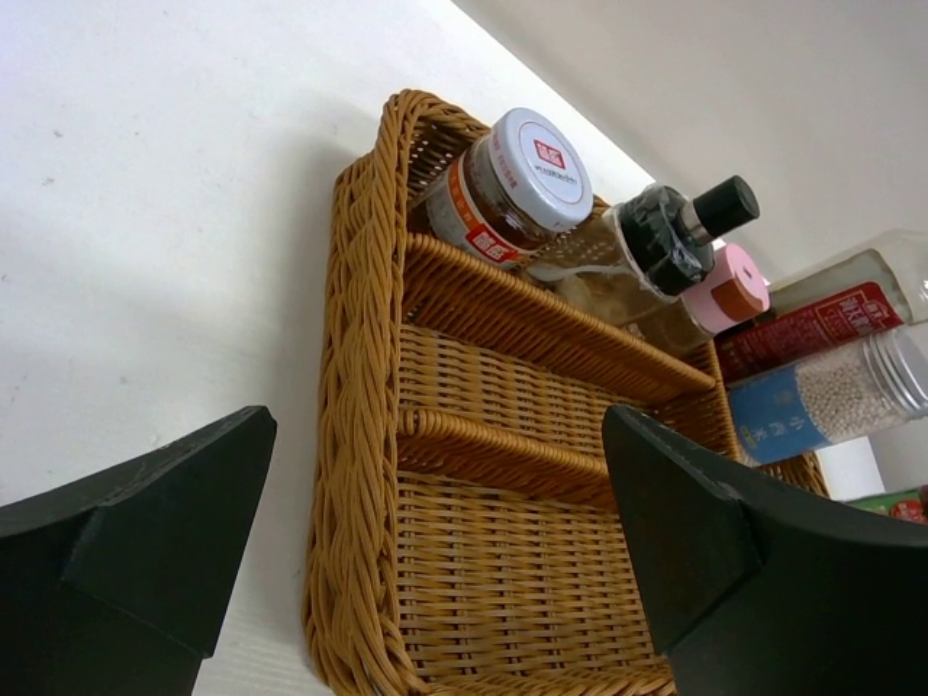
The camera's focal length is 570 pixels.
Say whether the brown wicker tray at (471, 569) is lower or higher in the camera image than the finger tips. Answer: lower
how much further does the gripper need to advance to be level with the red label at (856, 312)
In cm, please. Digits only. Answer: 17.3
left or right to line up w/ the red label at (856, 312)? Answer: right
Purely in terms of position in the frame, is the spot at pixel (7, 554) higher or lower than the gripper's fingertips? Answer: lower
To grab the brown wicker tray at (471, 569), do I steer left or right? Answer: right
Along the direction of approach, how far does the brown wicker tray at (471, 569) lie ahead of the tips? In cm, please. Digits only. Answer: 0.9
